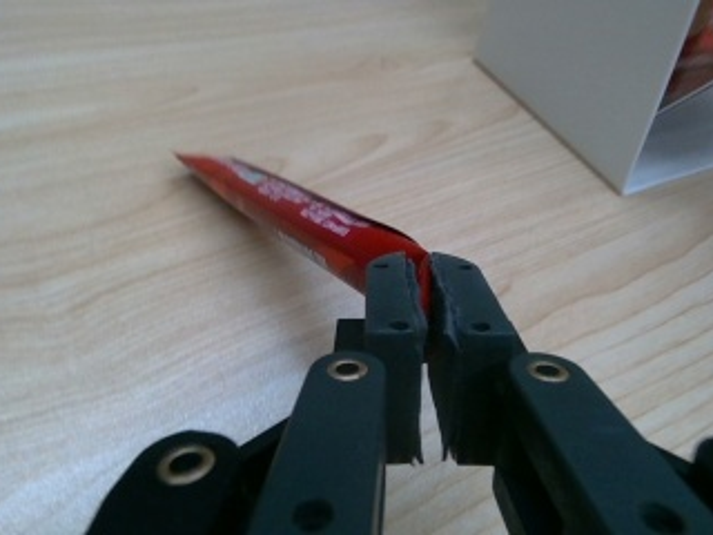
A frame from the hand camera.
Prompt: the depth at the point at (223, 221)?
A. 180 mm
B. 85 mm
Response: A

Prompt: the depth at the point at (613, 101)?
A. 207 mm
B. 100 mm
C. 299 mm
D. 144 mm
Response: A

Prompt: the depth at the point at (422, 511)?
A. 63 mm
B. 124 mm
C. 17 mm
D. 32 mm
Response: B

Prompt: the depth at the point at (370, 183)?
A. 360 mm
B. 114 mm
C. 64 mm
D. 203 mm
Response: D

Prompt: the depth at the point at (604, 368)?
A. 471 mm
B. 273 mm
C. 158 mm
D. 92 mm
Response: C

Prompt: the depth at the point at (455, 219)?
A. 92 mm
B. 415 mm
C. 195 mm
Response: C

